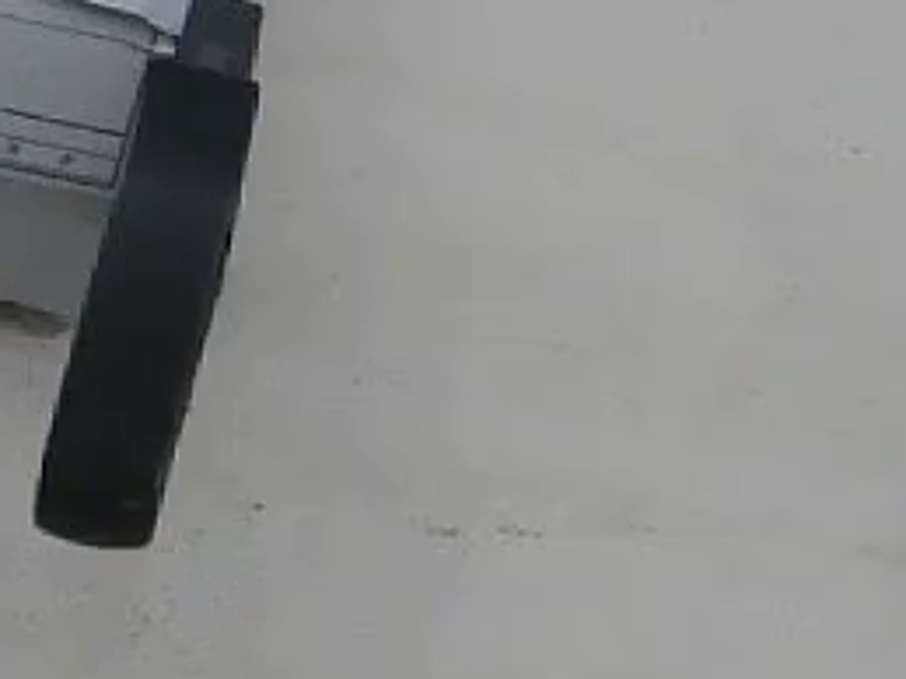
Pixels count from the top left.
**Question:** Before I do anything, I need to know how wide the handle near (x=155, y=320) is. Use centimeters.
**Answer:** 1.9cm wide.

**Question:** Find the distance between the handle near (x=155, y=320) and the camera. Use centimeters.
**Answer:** Depth: 26.7cm.

